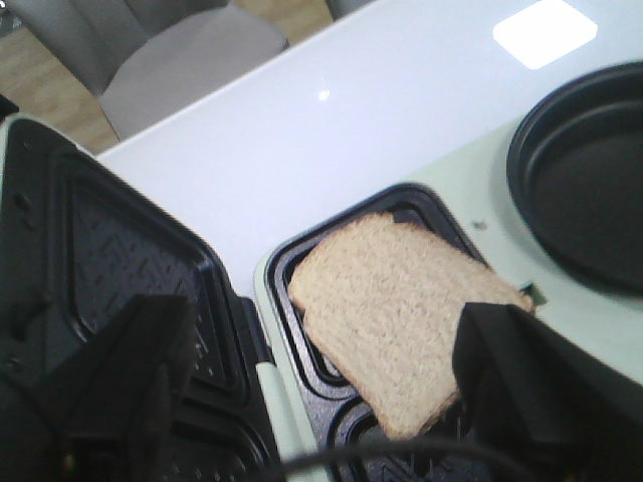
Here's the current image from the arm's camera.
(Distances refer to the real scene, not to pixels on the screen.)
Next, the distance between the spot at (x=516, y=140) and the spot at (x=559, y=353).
268 millimeters
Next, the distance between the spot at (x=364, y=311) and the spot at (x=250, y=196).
225 millimeters
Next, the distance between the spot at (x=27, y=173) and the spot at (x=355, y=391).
204 millimeters
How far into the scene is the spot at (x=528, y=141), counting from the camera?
326 millimeters
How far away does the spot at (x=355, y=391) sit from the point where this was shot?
290 millimeters
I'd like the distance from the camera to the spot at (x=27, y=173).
208 millimeters
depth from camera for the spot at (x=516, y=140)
325 millimeters
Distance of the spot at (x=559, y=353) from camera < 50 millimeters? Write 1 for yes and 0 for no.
0
